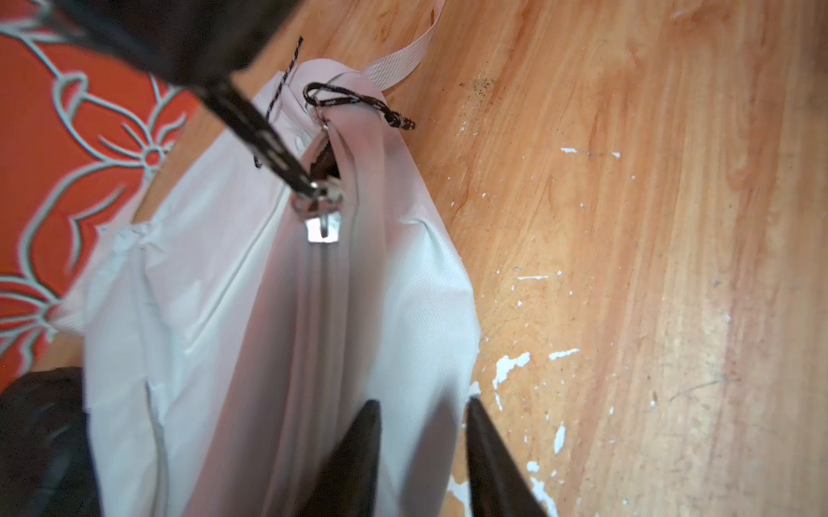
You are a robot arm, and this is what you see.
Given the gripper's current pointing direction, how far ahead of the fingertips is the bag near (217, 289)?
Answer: About 6.2 inches.
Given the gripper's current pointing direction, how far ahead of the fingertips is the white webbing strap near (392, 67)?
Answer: About 12.2 inches.
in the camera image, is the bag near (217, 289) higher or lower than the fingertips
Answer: Higher.
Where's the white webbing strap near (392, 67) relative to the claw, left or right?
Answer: Left.
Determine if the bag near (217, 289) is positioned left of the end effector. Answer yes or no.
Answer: Yes.
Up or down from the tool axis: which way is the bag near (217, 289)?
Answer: Down.
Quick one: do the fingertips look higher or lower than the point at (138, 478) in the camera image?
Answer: Higher.
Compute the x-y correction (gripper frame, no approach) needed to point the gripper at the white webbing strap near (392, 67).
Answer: Left by 1.0 inches / up by 4.4 inches.
